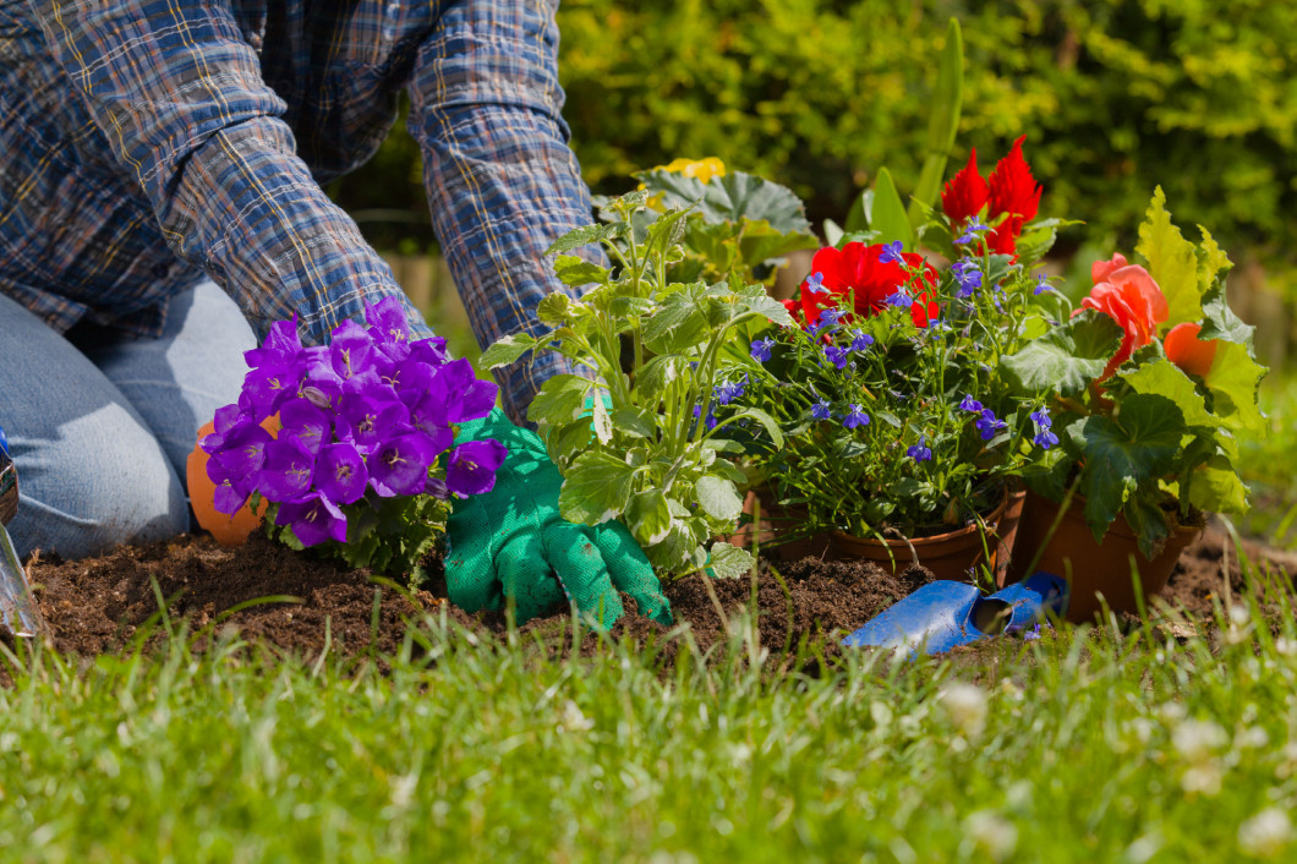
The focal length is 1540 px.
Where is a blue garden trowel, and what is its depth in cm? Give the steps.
Pixel: (961, 614)
Edges: (842, 641), (1065, 595)
Apparent span = √((1065 - 842)² + (641 - 595)²) = 228 px
Actual span ≈ 15.1 cm
Depth = focal length · actual span / apparent span = 1540 · 15.1 / 228 = 102.0 cm
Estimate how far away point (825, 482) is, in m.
1.126
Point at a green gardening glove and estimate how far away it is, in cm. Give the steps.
Pixel: (540, 541)
Edges: (457, 443), (669, 622)
Apparent span = √((669 - 457)² + (622 - 443)²) = 277 px
Actual span ≈ 18.2 cm
Depth = focal length · actual span / apparent span = 1540 · 18.2 / 277 = 101.2 cm
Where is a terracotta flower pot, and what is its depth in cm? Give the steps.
Pixel: (1093, 557)
Edges: (1017, 541), (1170, 575)
Apparent span = √((1170 - 1017)² + (575 - 541)²) = 157 px
Actual span ≈ 12.0 cm
Depth = focal length · actual span / apparent span = 1540 · 12.0 / 157 = 117.7 cm
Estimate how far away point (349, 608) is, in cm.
98.4
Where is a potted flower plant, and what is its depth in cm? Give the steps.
Pixel: (913, 376)
Edges: (851, 552), (1014, 143)
Apparent span = √((1014 - 851)² + (552 - 143)²) = 440 px
Actual span ≈ 32.2 cm
Depth = focal length · actual span / apparent span = 1540 · 32.2 / 440 = 112.7 cm
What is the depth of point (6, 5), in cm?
118.7
